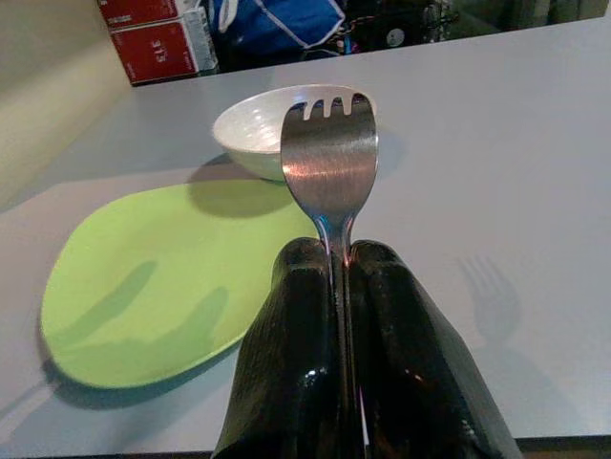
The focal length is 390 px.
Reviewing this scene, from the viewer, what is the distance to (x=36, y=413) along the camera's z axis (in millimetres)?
222

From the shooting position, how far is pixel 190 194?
14.77 inches

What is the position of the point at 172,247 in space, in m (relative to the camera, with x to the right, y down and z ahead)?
(-0.111, 0.018, 0.324)

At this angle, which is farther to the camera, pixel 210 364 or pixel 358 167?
pixel 210 364

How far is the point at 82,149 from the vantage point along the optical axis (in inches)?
21.44

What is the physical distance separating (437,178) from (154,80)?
27.29 inches

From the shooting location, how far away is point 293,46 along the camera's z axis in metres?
0.825

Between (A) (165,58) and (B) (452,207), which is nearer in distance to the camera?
(B) (452,207)

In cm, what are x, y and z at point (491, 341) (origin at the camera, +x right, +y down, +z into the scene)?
(10.2, 6.5, 21.6)

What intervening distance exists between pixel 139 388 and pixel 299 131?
7.29 inches

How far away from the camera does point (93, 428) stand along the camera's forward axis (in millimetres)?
209

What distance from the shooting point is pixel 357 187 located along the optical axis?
0.365 feet

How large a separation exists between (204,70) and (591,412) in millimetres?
831

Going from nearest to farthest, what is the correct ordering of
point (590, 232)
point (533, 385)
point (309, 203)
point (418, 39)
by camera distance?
point (309, 203), point (533, 385), point (590, 232), point (418, 39)

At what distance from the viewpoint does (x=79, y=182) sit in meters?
0.463

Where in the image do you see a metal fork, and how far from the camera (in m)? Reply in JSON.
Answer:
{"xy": [330, 158], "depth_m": 0.113}

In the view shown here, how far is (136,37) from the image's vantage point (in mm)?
774

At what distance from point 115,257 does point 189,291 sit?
0.291 ft

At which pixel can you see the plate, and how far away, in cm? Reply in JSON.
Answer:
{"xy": [171, 282], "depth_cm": 28.8}
